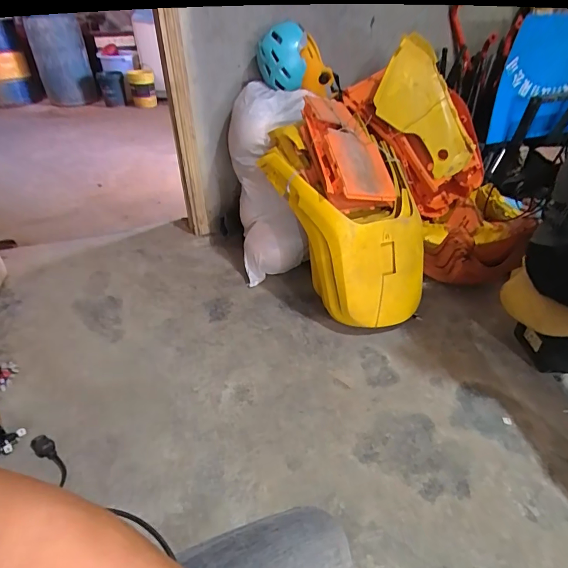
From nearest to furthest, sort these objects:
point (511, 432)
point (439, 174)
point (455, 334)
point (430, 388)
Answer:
point (511, 432) → point (430, 388) → point (455, 334) → point (439, 174)

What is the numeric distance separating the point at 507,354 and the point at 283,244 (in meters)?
0.886

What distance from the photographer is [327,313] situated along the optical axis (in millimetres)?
1500

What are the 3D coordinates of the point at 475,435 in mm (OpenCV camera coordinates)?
(499, 395, 1029)

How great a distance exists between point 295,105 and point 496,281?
1.171 m

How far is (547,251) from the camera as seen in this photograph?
1.005 metres

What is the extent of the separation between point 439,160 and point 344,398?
3.529ft

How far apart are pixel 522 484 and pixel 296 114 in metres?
1.658

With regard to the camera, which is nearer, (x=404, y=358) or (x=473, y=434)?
(x=473, y=434)

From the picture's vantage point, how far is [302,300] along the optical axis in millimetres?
1585

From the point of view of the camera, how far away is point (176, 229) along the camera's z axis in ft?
6.930

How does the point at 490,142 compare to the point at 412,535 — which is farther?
the point at 490,142

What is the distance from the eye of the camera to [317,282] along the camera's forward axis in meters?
1.492

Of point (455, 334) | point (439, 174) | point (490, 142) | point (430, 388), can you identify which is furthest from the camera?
point (490, 142)

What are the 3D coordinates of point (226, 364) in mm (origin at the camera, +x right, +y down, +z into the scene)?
(-181, 255, 1250)

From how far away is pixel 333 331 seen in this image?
1.403 meters

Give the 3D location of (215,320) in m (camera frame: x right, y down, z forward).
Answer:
(-0.251, 0.134, 1.448)

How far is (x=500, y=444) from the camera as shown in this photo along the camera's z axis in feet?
3.282

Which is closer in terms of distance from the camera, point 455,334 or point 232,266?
point 455,334

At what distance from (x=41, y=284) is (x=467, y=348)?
67.31 inches

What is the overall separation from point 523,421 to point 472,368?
196 mm

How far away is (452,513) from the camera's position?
866mm

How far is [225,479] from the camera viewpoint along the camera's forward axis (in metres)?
0.933
